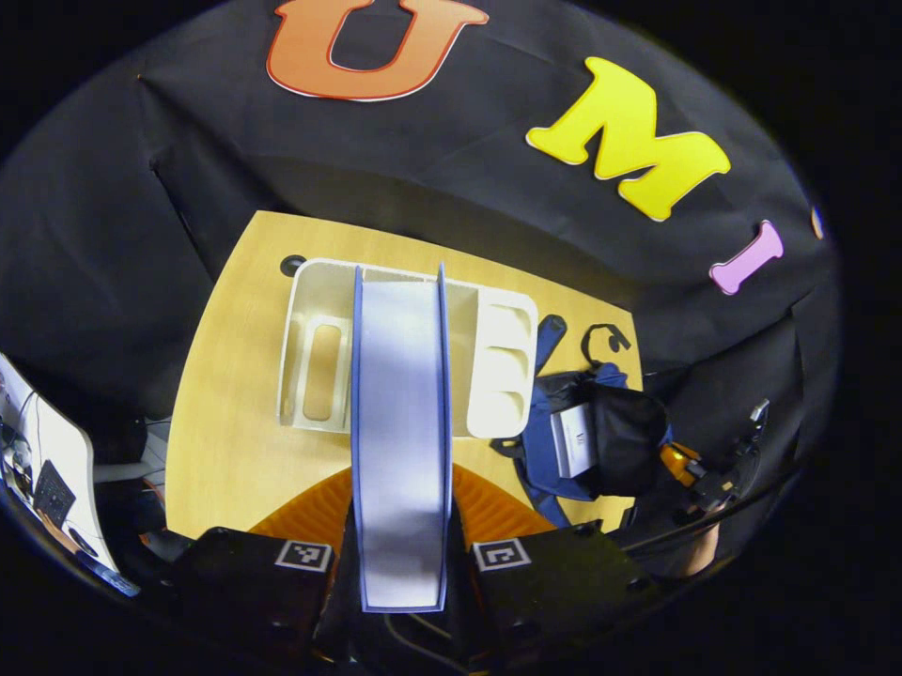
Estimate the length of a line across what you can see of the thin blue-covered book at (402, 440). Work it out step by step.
Real size ≈ 3.9 cm
Opposite edges: (350, 440), (451, 440)
Apparent size = 451 - 350 = 101 px
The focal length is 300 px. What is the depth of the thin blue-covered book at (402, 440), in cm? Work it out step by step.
Depth = focal length · real size / apparent size = 300 · 3.9 / 101 = 11.6 cm
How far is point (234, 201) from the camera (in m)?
0.526
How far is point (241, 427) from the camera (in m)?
0.398
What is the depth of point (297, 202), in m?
0.537
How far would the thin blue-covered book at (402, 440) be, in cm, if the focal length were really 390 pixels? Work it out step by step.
Depth = focal length · real size / apparent size = 390 · 3.9 / 101 = 15.1 cm
